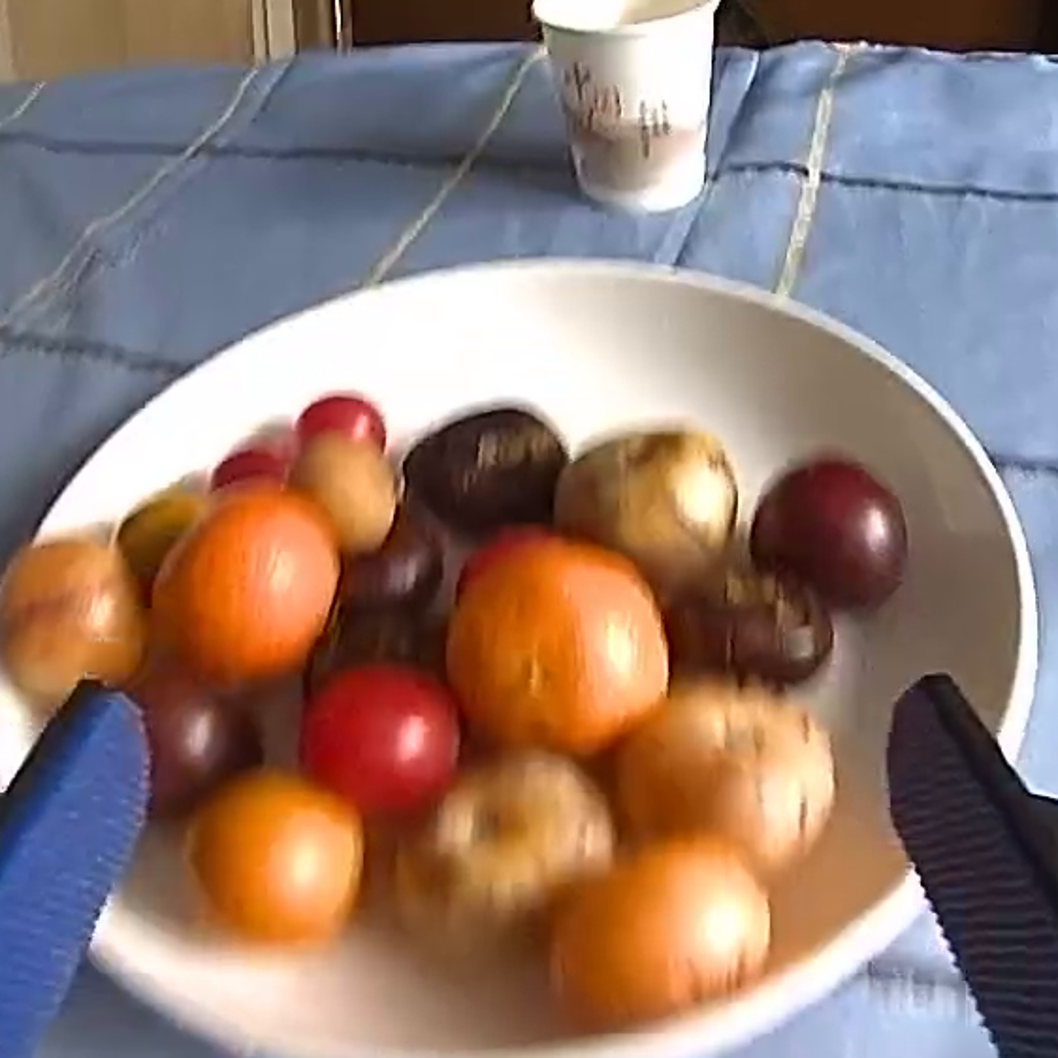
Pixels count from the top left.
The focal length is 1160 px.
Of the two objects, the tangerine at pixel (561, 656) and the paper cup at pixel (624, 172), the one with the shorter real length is the tangerine.
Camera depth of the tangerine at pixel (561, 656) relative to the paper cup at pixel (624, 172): closer.
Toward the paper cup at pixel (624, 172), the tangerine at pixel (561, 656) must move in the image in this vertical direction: up.
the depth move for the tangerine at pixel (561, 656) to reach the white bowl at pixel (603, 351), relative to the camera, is farther
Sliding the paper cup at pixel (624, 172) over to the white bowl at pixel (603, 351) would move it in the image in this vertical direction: down.
